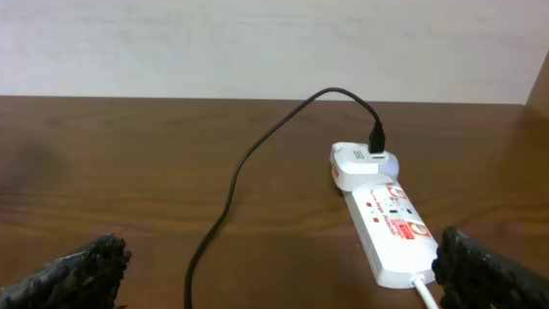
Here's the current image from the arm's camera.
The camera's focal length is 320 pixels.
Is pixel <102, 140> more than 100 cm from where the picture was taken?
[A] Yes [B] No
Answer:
[B]
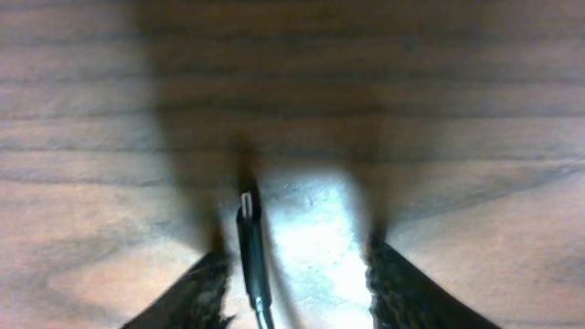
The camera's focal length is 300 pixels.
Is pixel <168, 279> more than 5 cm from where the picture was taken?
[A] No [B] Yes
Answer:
[B]
